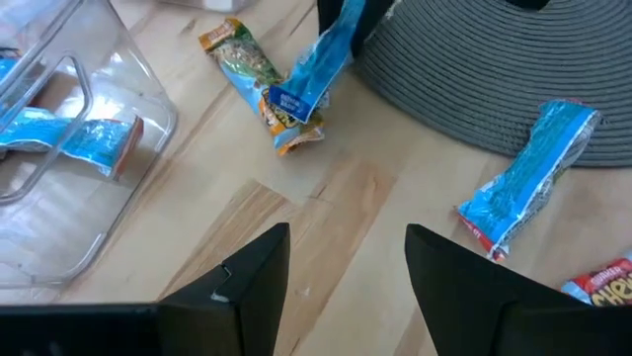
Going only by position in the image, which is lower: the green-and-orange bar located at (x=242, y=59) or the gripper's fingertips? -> The gripper's fingertips are lower in the image.
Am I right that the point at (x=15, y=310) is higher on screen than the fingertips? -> No.
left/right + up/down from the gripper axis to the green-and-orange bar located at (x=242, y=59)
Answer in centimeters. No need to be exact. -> The alignment correction needed for the green-and-orange bar located at (x=242, y=59) in gripper coordinates is 7 centimeters to the left and 6 centimeters up.
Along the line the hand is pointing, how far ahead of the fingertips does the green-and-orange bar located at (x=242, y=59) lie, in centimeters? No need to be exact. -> The green-and-orange bar located at (x=242, y=59) is 15 centimeters ahead.
